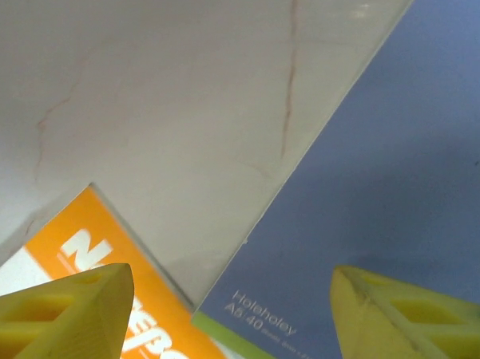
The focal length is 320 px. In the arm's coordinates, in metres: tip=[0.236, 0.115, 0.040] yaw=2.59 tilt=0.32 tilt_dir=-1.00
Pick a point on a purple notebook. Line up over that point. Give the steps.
Purple notebook: at (389, 175)
Where the gripper would land: (252, 236)
Offset right in the picture: about 0.042 m
Offset up in the picture: about 0.028 m
Picture right, in the arm's axes = (cos(yaw), sin(yaw)) = (cos(2.59), sin(2.59)) = (-0.852, 0.524)
Picture up, in the arm's axes = (-sin(yaw), cos(yaw)) = (-0.524, -0.852)
Move = offset right * picture right + offset up * picture up = 0.042 * (-0.852, 0.524) + 0.028 * (-0.524, -0.852) = (-0.050, -0.002) m
Target = tip + move = (0.236, 0.115) + (-0.050, -0.002) = (0.186, 0.113) m
Length of the move = sqrt((-0.050)^2 + (-0.002)^2) = 0.050 m
Lined up before moving (within 0.02 m)? 0.050 >= 0.02, so no
